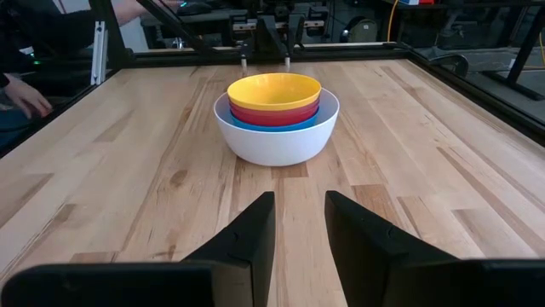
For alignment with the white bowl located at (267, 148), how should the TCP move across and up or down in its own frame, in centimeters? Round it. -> Shift 2 centimeters left and 5 centimeters down.
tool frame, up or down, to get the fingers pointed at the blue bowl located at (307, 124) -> Go down.
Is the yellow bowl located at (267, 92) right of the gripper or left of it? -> Left, I think.
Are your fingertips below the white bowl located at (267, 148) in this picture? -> Yes.
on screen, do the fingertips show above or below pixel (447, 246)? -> In the frame, the fingertips are above pixel (447, 246).
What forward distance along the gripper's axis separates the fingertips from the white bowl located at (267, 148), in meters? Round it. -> 0.20 meters along the approach axis.
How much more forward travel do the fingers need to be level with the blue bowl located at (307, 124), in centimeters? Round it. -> I'd say 23 centimeters.
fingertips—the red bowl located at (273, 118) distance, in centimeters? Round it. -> 21 centimeters away.
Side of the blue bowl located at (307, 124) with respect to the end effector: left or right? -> Right!
